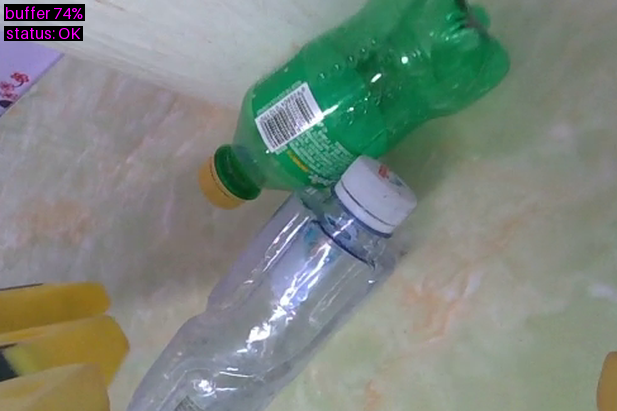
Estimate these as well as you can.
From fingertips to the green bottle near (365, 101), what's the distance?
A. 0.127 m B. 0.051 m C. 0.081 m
A

